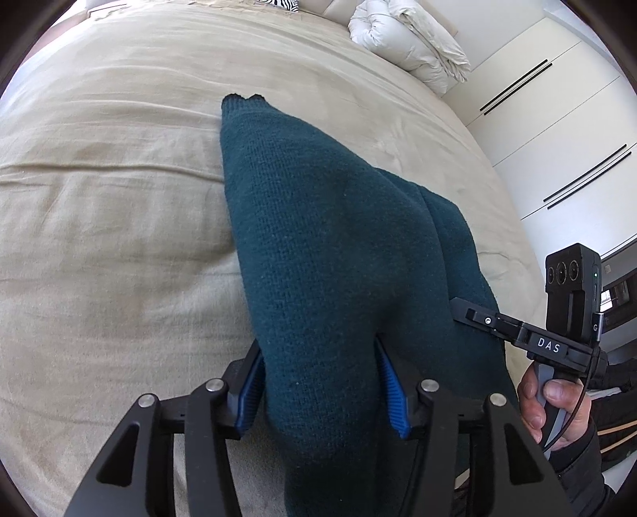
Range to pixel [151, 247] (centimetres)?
That's 9.6 cm.
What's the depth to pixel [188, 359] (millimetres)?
That's 89 mm.
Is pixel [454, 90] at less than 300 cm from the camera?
yes
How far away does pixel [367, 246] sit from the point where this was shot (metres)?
I'd estimate 0.119 m.
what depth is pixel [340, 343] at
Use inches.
Approximately 3.5 in.
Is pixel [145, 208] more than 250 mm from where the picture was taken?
no
